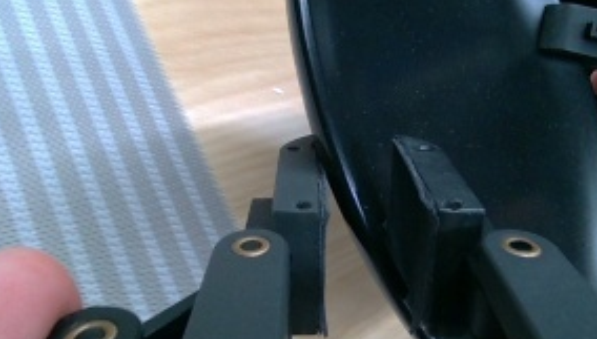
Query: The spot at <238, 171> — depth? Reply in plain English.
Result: Somewhere near 22 centimeters.
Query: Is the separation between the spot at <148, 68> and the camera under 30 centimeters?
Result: Yes.
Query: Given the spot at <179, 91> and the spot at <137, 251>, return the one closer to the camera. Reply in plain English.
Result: The nearer one is the spot at <137, 251>.
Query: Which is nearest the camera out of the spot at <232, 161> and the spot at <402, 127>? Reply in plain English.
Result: I'd say the spot at <402, 127>.
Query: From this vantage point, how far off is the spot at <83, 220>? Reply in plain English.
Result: 18 centimeters from the camera.
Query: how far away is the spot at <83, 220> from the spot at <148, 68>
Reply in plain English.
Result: Straight line: 8 centimeters.
